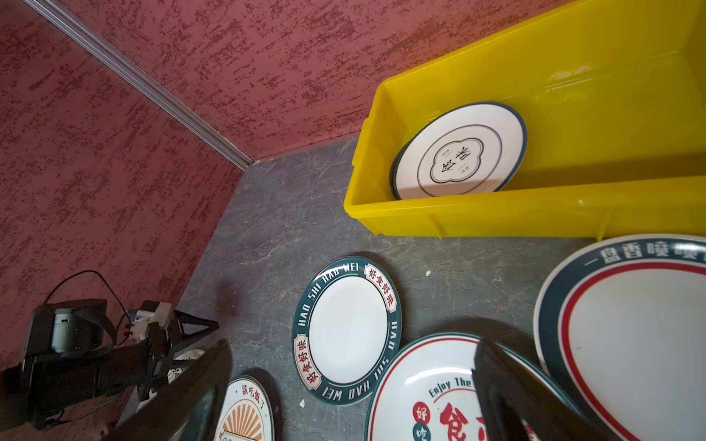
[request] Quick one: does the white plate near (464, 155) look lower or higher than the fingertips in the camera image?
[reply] The white plate near (464, 155) is higher in the camera image.
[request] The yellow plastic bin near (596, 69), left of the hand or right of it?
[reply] Easy: right.
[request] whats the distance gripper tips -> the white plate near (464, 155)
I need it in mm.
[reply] Around 329 millimeters, I'd say.
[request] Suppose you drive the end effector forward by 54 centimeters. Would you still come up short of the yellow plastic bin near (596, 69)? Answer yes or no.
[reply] No.
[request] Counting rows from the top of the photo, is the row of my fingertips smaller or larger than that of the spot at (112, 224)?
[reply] The row number is larger for the fingertips.
